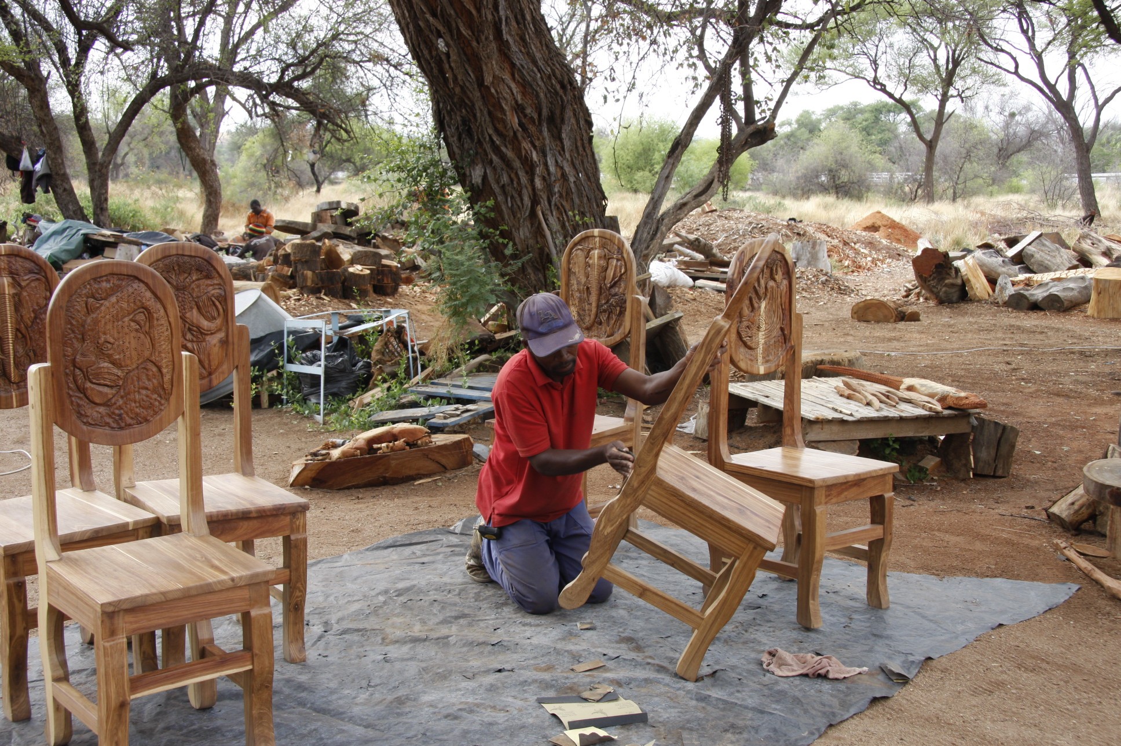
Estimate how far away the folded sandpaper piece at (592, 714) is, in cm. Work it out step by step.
Endpoints: (537, 699), (647, 719)
True size ≈ 33.1 cm
Size in pixels = √((647 − 537)² + (719 − 699)²) = 112 px
Focal length ≈ 870 px
Distance from the camera = focal length × true size ÷ size in pixels = 870 × 33.1 ÷ 112 = 257.1 cm
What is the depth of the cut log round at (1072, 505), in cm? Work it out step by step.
Endpoints: (1056, 523), (1091, 496)
True size ≈ 23.0 cm
Size in pixels = √((1091 − 1056)² + (523 − 496)²) = 44 px
Distance from the camera = focal length × true size ÷ size in pixels = 870 × 23.0 ÷ 44 = 454.8 cm
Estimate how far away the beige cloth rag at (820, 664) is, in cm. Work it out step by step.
Endpoints: (761, 658), (865, 672)
True size ≈ 35.6 cm
Size in pixels = √((865 − 761)² + (672 − 658)²) = 105 px
Distance from the camera = focal length × true size ÷ size in pixels = 870 × 35.6 ÷ 105 = 295.0 cm
